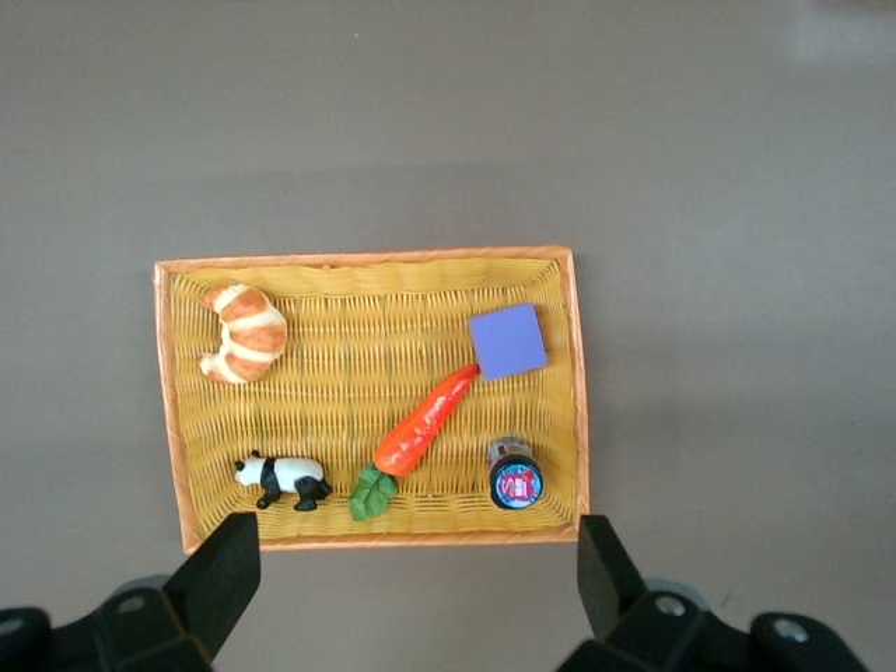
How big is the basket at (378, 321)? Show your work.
Physical size: about 39.7 cm
Edges: (166, 408), (584, 392)
Size in the image = sqrt((584 - 166)^2 + (408 - 392)^2) = 418 px
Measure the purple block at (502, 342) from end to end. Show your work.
Physical size: about 6.1 cm
Edges: (476, 349), (540, 333)
Size in the image = sqrt((540 - 476)^2 + (349 - 333)^2) = 66 px
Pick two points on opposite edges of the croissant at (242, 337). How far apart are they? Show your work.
Physical size: about 9.5 cm
Edges: (242, 383), (244, 286)
Size in the image = sqrt((244 - 242)^2 + (383 - 286)^2) = 97 px
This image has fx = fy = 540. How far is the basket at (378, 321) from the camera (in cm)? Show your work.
Distance from the camera = focal length * physical size / size in the image = 540 * 39.7 / 418 = 51.3 cm
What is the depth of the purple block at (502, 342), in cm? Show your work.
Distance from the camera = focal length * physical size / size in the image = 540 * 6.1 / 66 = 49.9 cm
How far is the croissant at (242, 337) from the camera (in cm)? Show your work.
Distance from the camera = focal length * physical size / size in the image = 540 * 9.5 / 97 = 52.9 cm
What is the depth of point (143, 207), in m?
0.563
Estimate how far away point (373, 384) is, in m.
0.572
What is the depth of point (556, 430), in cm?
54.4
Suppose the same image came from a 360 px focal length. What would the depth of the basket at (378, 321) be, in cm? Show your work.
Distance from the camera = focal length * physical size / size in the image = 360 * 39.7 / 418 = 34.2 cm
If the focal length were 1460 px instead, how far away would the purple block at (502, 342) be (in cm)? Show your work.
Distance from the camera = focal length * physical size / size in the image = 1460 * 6.1 / 66 = 134.9 cm
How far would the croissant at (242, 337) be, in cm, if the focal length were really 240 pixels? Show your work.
Distance from the camera = focal length * physical size / size in the image = 240 * 9.5 / 97 = 23.5 cm
